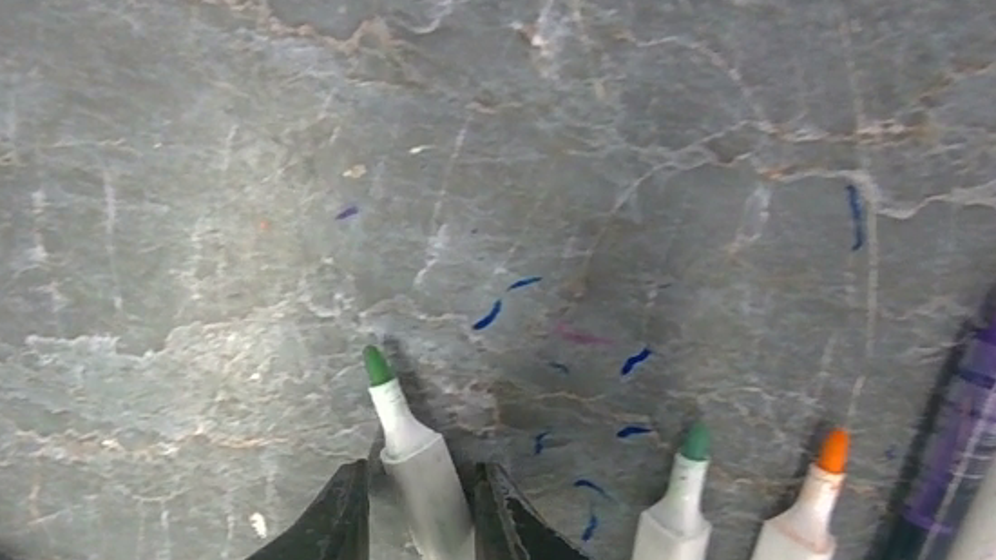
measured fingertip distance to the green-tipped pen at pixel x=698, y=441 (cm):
5.1
